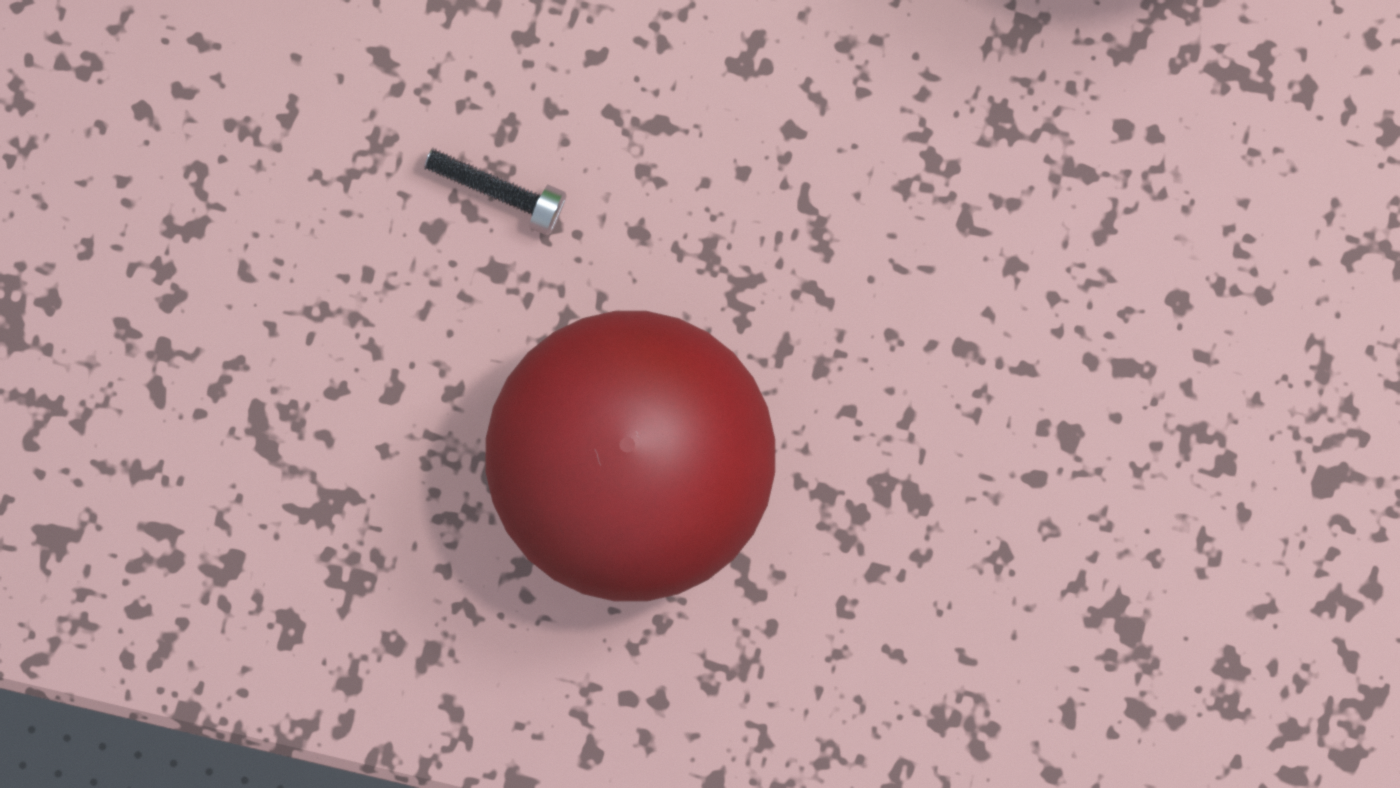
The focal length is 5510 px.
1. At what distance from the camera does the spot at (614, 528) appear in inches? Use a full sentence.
The picture puts the spot at (614, 528) at a depth of 41.2 inches.
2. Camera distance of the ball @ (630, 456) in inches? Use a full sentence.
The depth of the ball @ (630, 456) is 41.1 inches.
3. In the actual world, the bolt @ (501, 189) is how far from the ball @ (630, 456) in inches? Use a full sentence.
Taking depth into account, the bolt @ (501, 189) and the ball @ (630, 456) are 3.2 inches apart.
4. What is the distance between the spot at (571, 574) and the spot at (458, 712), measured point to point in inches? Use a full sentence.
The spot at (458, 712) lies at a distance from the spot at (571, 574) of about 2.1 inches.
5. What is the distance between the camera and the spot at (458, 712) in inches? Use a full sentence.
The picture puts the spot at (458, 712) at a depth of 43.2 inches.
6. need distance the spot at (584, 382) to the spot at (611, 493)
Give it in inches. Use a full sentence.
The spot at (584, 382) and the spot at (611, 493) sit about 0.9 inches from each other.
